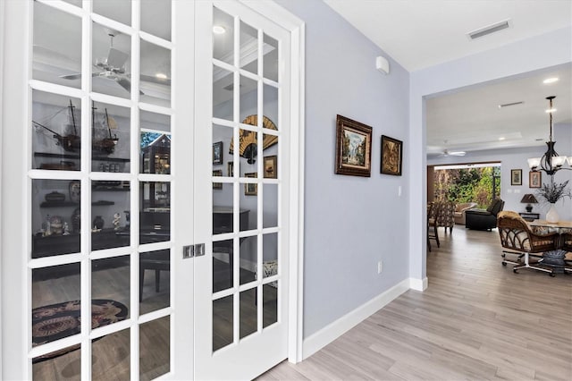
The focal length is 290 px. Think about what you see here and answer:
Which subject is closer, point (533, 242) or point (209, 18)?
point (209, 18)

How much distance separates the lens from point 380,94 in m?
3.01

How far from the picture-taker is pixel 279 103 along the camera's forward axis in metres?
1.99

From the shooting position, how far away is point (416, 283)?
3.57 metres

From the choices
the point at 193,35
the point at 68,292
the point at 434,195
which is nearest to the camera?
the point at 68,292

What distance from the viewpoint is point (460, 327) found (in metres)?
2.59

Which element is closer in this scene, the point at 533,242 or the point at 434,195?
the point at 533,242

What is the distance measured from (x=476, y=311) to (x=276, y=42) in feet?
10.4

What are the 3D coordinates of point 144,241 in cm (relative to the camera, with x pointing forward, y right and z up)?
(138, -68, -24)

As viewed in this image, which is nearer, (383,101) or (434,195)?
(383,101)

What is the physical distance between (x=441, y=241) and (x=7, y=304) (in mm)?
7717

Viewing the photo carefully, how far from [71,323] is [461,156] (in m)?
12.4

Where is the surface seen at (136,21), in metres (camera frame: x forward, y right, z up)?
(1.34, -0.69, 0.78)

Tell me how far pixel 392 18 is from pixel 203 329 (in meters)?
2.77

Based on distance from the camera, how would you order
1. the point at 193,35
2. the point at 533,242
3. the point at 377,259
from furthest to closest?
1. the point at 533,242
2. the point at 377,259
3. the point at 193,35

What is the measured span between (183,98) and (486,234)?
9383 mm

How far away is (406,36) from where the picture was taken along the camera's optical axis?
2.77 meters

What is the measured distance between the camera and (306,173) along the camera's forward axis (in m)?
2.13

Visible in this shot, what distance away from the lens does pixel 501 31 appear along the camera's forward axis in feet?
8.74

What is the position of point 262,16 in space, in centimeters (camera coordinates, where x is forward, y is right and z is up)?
(187, -15, 113)

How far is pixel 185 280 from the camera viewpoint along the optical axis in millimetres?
1497

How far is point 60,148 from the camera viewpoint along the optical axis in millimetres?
1158

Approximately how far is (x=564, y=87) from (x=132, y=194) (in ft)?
18.6
